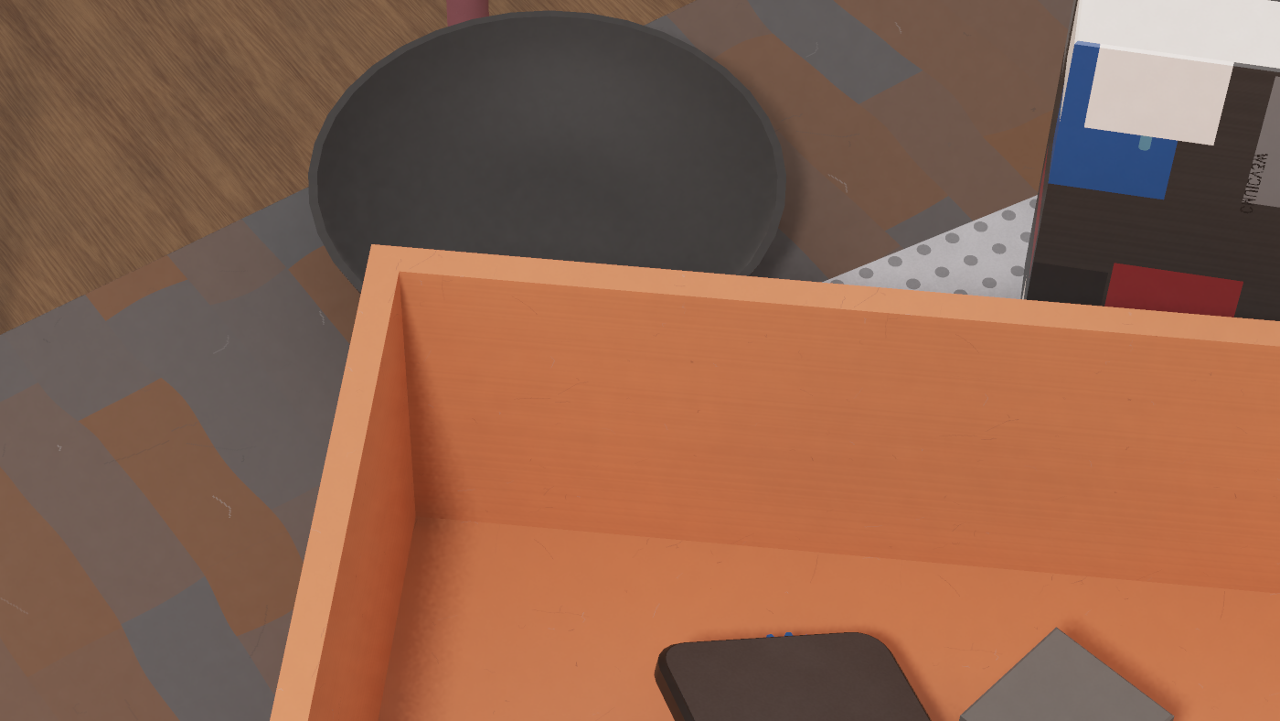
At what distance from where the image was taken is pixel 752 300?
2.651 feet

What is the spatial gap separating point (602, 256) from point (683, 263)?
0.094 ft

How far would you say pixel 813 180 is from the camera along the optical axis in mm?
1006

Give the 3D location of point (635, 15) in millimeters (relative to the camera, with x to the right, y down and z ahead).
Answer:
(-3, -267, 2189)

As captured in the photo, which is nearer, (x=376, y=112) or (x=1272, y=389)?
(x=1272, y=389)

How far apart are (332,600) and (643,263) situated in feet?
0.872

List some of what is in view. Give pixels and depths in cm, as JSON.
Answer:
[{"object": "bowl", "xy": [549, 150], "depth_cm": 100.5}]

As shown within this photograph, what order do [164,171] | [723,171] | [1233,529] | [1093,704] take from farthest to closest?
[164,171], [723,171], [1233,529], [1093,704]

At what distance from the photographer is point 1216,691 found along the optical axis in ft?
2.838

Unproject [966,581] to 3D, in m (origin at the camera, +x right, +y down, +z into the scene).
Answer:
(0.103, 0.070, 0.890)

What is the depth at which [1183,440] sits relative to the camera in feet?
2.745

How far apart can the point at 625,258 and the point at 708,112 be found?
0.061m

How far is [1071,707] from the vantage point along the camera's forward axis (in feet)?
2.653

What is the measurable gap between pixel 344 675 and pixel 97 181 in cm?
134.7

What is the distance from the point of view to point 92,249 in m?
2.020

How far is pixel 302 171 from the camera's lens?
2.074 metres

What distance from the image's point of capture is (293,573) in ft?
2.924

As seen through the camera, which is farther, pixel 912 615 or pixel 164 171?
pixel 164 171
